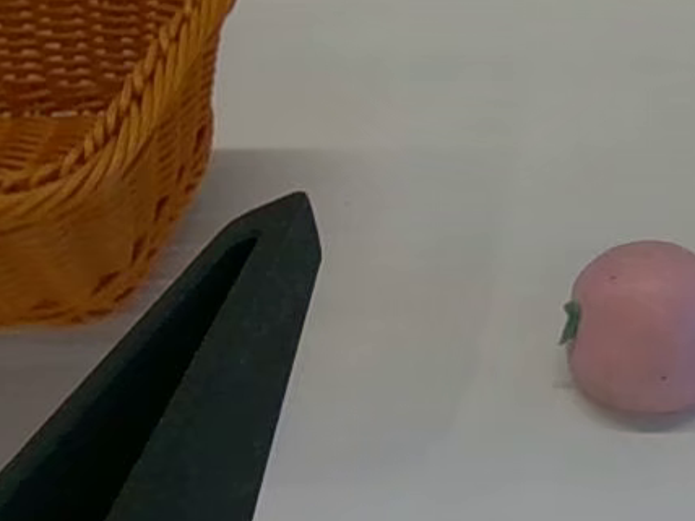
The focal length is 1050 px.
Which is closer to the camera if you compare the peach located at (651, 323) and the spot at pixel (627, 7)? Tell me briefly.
The peach located at (651, 323) is nearer the lens.
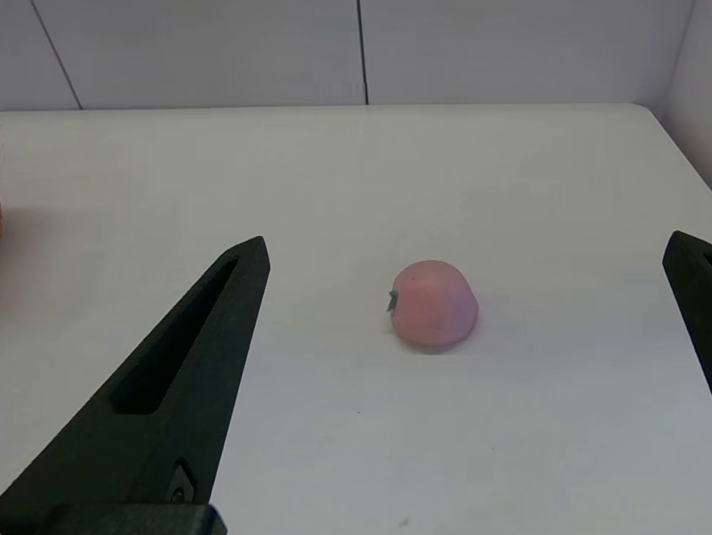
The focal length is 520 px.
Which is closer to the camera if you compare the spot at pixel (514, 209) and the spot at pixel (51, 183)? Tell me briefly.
The spot at pixel (514, 209) is nearer the lens.
